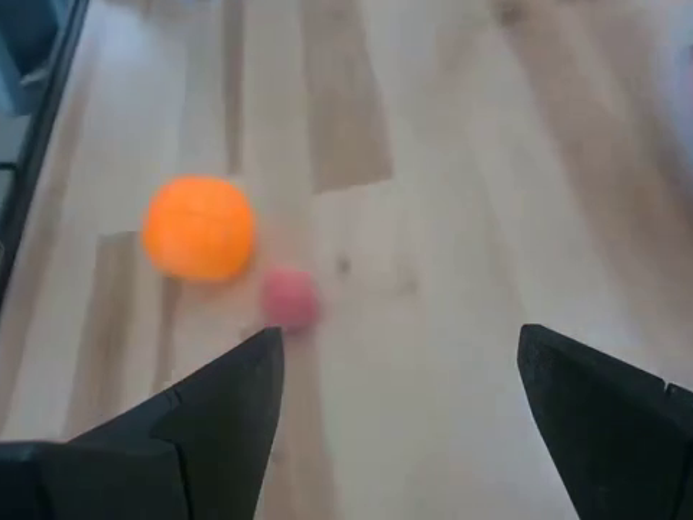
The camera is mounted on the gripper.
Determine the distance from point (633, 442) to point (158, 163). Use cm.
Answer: 29.8 cm
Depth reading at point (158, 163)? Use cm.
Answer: 30.1 cm
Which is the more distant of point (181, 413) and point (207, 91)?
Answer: Point (207, 91)
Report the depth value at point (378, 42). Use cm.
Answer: 31.9 cm
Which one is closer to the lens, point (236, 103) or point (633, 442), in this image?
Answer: Point (633, 442)
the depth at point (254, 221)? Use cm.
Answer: 26.4 cm
